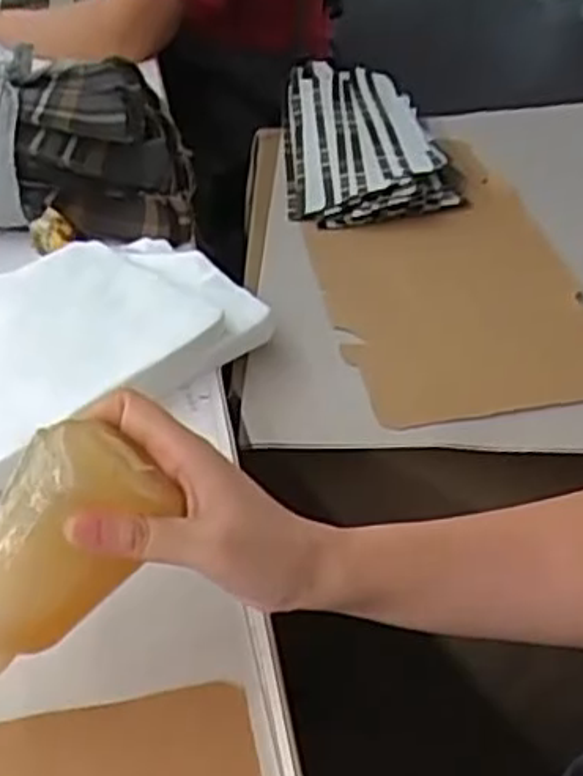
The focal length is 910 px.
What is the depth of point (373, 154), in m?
0.88
